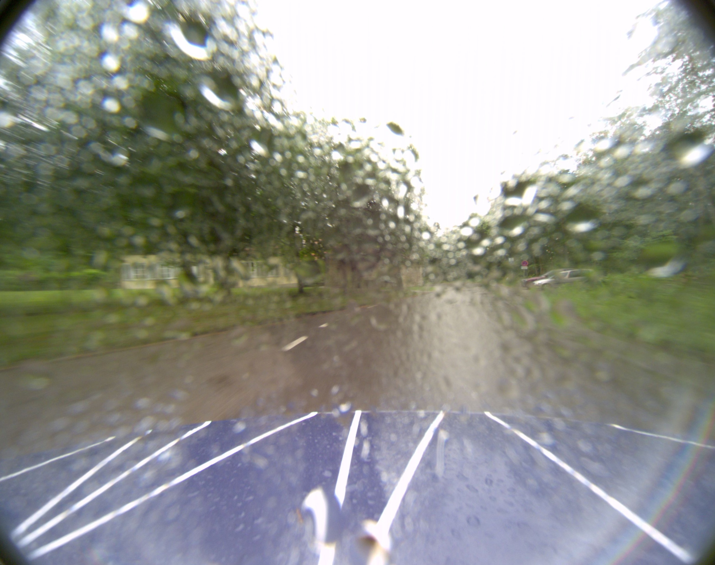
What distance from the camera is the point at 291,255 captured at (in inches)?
953

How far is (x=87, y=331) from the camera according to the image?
7076 millimetres

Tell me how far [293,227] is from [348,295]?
26.4 ft

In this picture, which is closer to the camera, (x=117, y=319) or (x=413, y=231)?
(x=117, y=319)

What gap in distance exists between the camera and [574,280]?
19760 millimetres

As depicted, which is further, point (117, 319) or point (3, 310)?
point (3, 310)

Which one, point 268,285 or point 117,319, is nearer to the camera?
point 117,319

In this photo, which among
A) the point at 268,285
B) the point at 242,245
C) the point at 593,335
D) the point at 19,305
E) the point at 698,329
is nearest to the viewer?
the point at 698,329

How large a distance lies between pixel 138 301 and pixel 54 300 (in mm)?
4463

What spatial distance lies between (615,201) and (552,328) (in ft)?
102

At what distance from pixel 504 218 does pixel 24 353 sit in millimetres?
43569

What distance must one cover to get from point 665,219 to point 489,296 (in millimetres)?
20557

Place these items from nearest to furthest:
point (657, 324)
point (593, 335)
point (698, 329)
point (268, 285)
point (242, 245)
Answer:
point (698, 329), point (657, 324), point (593, 335), point (242, 245), point (268, 285)

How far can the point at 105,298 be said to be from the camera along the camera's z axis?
15.4 m

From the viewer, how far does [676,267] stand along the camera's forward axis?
2852 centimetres

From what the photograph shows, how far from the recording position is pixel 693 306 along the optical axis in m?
6.12

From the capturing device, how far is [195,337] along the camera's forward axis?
8.31 metres

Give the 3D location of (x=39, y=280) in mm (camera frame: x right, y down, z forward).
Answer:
(-28138, -394, 22089)

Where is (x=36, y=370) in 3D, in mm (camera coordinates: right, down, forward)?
(-7196, 1905, 5612)

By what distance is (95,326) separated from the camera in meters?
7.46

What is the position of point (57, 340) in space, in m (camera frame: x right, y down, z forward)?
(-7.76, 1.42, 6.47)

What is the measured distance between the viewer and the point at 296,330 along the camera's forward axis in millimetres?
9051

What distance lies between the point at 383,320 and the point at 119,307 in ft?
43.8
